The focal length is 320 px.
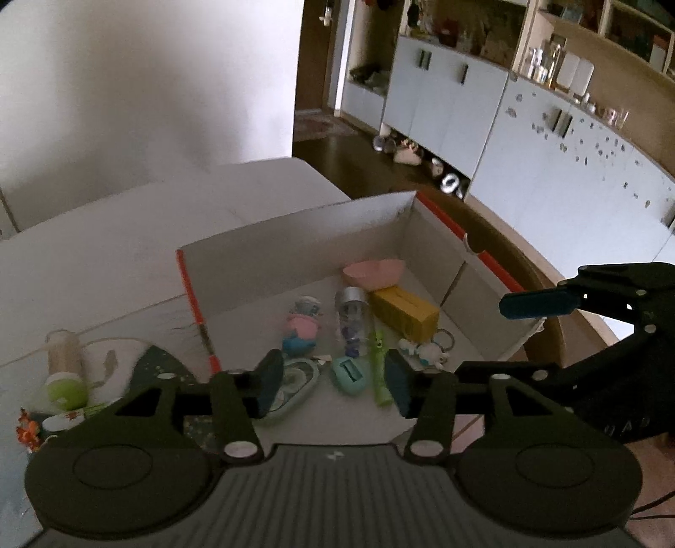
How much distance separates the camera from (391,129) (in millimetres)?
2337

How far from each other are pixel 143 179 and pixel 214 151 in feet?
1.001

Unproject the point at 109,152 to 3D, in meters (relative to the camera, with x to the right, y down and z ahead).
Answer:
(-0.809, -0.478, 0.852)

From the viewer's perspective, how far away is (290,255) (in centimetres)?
33.2

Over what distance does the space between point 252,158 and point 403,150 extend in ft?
4.309

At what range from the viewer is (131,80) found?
28.48 inches

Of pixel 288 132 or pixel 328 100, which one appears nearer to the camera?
pixel 288 132

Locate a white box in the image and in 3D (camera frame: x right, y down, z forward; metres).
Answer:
(294, 236), at (-0.041, -0.050, 0.316)

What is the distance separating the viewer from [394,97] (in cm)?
206.6

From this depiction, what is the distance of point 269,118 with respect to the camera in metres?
1.139

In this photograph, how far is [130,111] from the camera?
80.2 cm

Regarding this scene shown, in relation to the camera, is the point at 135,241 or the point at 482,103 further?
the point at 482,103

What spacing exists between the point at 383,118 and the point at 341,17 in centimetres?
106.1

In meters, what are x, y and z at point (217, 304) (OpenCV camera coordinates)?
(-0.125, 0.019, 0.320)

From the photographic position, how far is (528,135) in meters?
1.369

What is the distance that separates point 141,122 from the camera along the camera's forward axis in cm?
85.3

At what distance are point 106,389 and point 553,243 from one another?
6.432ft

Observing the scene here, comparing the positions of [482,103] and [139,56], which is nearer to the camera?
[139,56]
